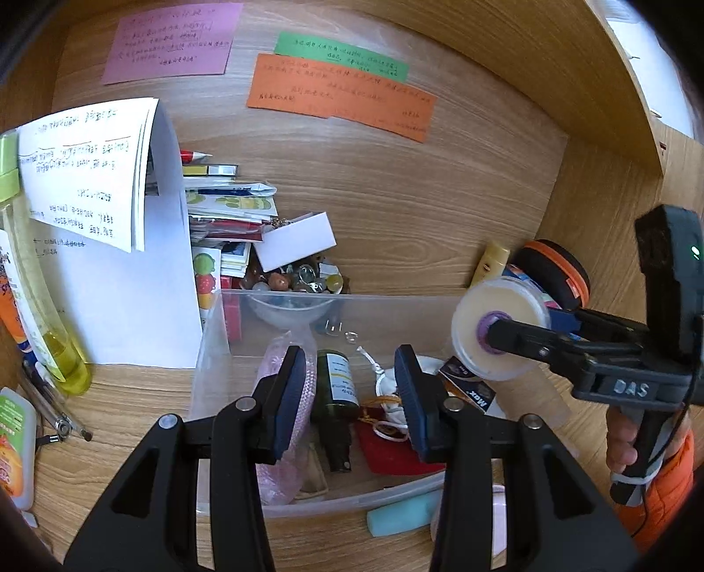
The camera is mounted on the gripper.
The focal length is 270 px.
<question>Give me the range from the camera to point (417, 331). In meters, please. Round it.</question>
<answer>Close to 0.26 meters.</answer>
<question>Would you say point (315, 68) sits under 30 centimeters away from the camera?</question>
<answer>Yes</answer>
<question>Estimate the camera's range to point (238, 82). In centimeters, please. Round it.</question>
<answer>19 centimeters, roughly.</answer>
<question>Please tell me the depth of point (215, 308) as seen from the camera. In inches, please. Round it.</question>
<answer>Maybe 7 inches.</answer>
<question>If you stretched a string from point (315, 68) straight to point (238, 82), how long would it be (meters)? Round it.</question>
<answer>0.08 meters</answer>
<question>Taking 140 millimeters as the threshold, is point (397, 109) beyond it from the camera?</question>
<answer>Yes</answer>
